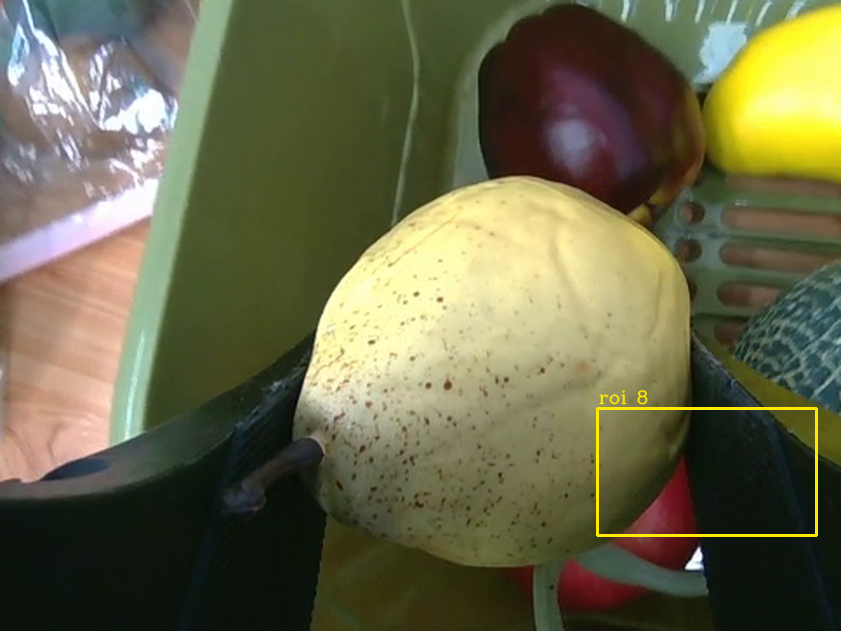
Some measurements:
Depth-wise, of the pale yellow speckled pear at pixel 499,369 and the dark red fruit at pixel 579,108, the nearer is the pale yellow speckled pear.
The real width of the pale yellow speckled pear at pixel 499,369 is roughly 6.6 cm.
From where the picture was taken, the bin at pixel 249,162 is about 15.3 cm away.
